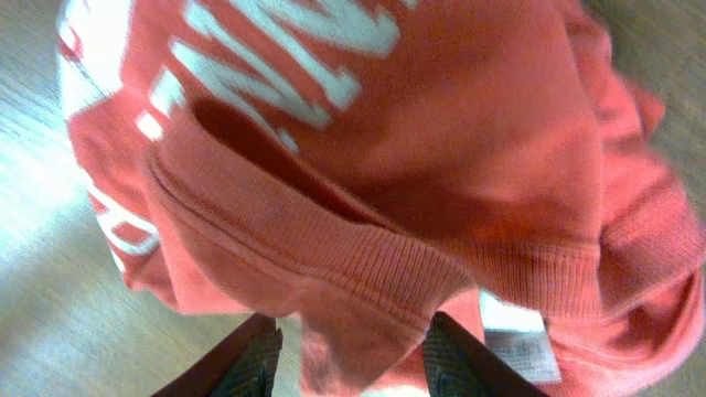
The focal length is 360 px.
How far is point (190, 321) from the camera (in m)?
0.236
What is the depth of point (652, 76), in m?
0.147
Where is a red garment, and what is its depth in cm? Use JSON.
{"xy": [354, 156], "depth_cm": 9.0}
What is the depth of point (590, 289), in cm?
9.1
